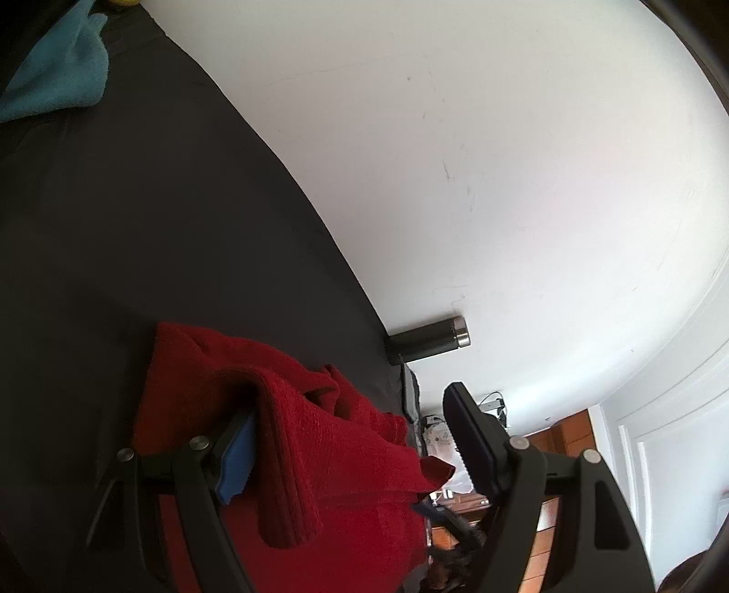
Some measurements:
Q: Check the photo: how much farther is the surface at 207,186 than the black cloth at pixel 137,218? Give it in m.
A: approximately 0.068 metres
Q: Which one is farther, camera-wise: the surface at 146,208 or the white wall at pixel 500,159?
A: the white wall at pixel 500,159
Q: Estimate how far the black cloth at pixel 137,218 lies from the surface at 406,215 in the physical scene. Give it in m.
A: approximately 0.328 metres
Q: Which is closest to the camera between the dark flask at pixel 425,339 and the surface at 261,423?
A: the surface at 261,423
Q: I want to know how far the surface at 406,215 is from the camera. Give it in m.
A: approximately 0.370 metres
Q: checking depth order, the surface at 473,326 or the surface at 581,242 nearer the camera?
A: the surface at 581,242
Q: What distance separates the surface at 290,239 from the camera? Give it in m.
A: approximately 0.305 metres
